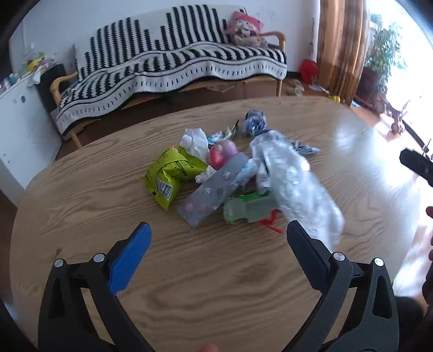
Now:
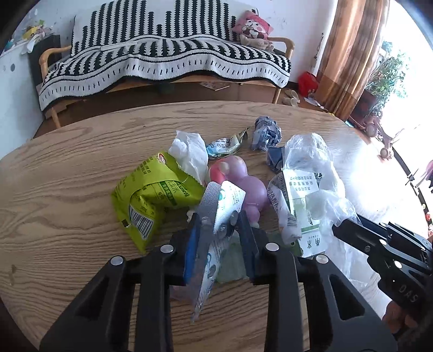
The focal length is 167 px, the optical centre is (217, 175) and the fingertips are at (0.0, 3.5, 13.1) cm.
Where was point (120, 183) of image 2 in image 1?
[149, 168]
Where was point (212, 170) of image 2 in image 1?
[210, 151]
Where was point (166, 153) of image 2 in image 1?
[178, 145]
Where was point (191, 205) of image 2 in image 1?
[197, 174]
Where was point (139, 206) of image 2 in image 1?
[163, 177]
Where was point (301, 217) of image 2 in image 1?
[273, 176]
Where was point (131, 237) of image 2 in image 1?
[159, 203]
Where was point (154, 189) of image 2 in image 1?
[171, 165]
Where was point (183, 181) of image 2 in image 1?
[191, 160]
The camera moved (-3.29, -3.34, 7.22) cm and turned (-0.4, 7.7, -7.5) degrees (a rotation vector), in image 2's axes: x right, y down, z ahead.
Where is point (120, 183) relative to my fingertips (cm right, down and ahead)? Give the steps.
Match in image 1: (149, 168)
Lens distortion: too large to triangulate
Depth by eye ≈ 13.3 cm
Right of the camera ≈ -8.8 cm
Down from the camera ≈ 0.8 cm
From the fingertips = (right, down, depth) − fingertips = (-8.8, 0.8, 13.3) − (0.0, 3.5, 13.1) = (-8.8, -2.7, 0.2) cm
Between the fingers? no
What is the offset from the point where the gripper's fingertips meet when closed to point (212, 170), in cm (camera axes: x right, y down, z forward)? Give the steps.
Match in image 1: (210, 151)
Lens distortion: small
With the camera's turn undone = (210, 151) rotated by (0.4, -7.7, 7.5) degrees = (191, 147)
Parallax in y = 147 − 170 = -23 px
Pixels from centre = 147 − 175 = -28 px
Depth = (focal length × move down − pixels from centre × move ahead) ÷ parallax = (167 × (-3.34) − (-28) × 7.22) ÷ (-23) = (-557.78 − (-202.16)) ÷ (-23) = -355.62 ÷ (-23) = 15.5 cm
Right of the camera = (x − centre x) × depth ÷ focal length = (212 − 217) × 15.5 ÷ 167 = -0.5 cm
Down from the camera = (y − centre y) × depth ÷ focal length = (170 − 175) × 15.5 ÷ 167 = -0.5 cm
From the fingertips = (right, down, depth) − fingertips = (-0.5, -0.5, 15.5) − (0.0, 3.5, 13.1) = (-0.5, -4.0, 2.4) cm
Between the fingers? no
